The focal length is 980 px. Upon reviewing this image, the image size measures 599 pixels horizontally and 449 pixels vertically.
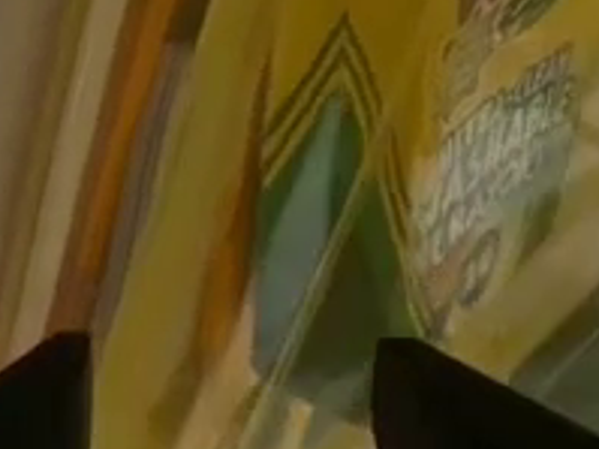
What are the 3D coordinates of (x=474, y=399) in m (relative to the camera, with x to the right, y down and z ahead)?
(0.015, 0.015, 0.089)

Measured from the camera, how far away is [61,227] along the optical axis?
0.170 m

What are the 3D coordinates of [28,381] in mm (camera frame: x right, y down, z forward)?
(-25, 14, 86)

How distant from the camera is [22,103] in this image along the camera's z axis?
0.148 m

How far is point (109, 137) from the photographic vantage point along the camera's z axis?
0.162 m

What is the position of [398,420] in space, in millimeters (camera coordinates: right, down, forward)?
(9, 19, 97)

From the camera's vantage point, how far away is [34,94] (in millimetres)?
148

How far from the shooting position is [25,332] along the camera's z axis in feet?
0.592

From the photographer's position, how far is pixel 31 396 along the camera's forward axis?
0.273 ft

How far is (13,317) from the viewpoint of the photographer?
0.576ft

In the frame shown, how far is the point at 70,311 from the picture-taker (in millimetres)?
180

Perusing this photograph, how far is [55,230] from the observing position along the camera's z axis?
0.170 meters
